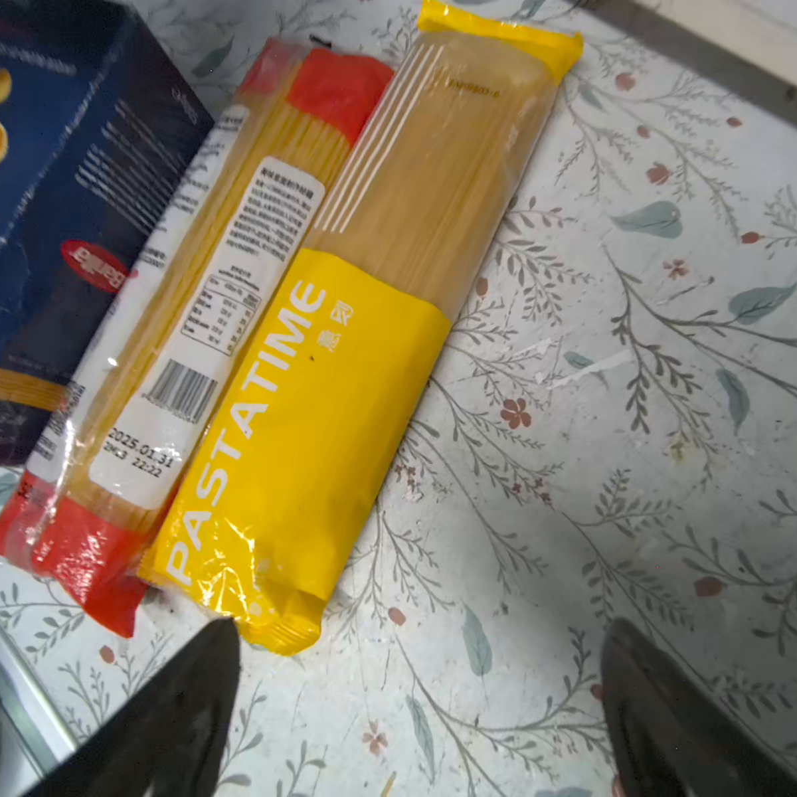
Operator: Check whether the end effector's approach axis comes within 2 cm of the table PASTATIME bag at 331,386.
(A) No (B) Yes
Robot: A
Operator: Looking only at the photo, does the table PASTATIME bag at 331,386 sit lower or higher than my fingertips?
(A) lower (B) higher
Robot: B
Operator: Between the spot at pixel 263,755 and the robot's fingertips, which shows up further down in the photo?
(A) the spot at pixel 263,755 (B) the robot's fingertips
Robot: A
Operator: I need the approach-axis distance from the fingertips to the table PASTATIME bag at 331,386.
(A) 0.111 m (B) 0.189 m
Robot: A
